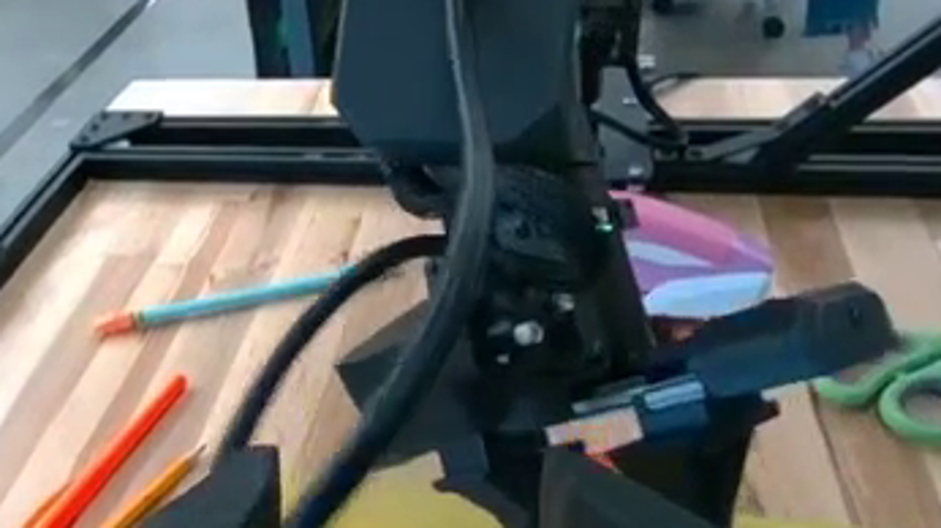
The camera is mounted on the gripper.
Splitting the photo into two halves along a vertical line through the gripper, is the pink stapler found in the right or left part? Right.
Which side should I shove the pink stapler from, right or left, so it slides out of the frame across the closer side edge? Left.
